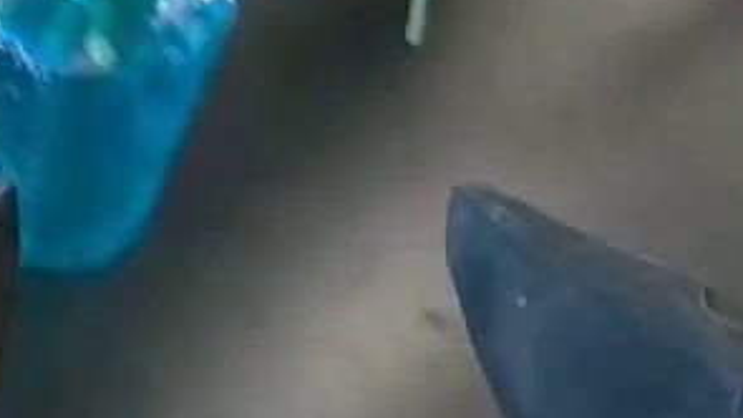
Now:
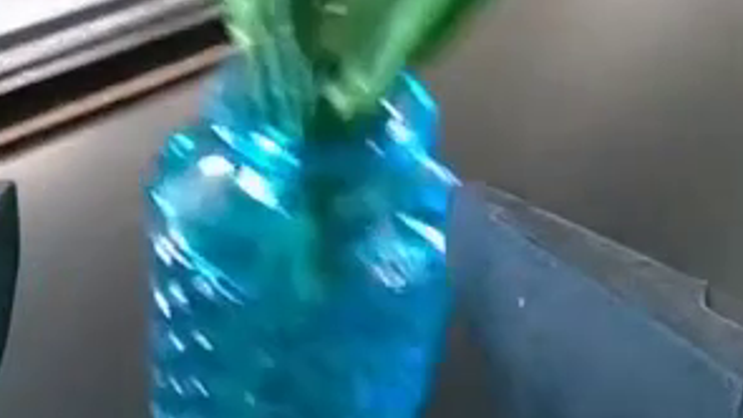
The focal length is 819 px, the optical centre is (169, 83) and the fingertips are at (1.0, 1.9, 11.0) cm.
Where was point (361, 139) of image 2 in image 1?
out of view
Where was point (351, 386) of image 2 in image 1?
[132, 124]
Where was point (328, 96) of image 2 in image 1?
out of view
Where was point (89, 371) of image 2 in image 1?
out of view
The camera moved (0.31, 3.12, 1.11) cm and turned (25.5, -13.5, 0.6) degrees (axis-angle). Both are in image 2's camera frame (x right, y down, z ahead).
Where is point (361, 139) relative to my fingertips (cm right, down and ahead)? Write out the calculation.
In image 1: out of view, so can't triangulate
Depth ≈ 11.8 cm
Right of the camera = (x − centre x) × depth ÷ focal length = (361 − 169) × 11.8 ÷ 819 = 2.8 cm
Down from the camera = (y − centre y) × depth ÷ focal length = (139 − 83) × 11.8 ÷ 819 = 0.8 cm
Offset = (right, down, depth) − fingertips = (2.8, 0.8, 11.8) − (1.0, 1.9, 11.0) = (1.8, -1.1, 0.8) cm
Between the fingers? maybe
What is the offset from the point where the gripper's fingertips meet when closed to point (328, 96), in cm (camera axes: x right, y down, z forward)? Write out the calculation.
In image 1: out of view, so can't triangulate
Depth ≈ 11.4 cm
Right of the camera = (x − centre x) × depth ÷ focal length = (328 − 169) × 11.4 ÷ 819 = 2.2 cm
Down from the camera = (y − centre y) × depth ÷ focal length = (96 − 83) × 11.4 ÷ 819 = 0.2 cm
Offset = (right, down, depth) − fingertips = (2.2, 0.2, 11.4) − (1.0, 1.9, 11.0) = (1.2, -1.7, 0.4) cm
Between the fingers? maybe
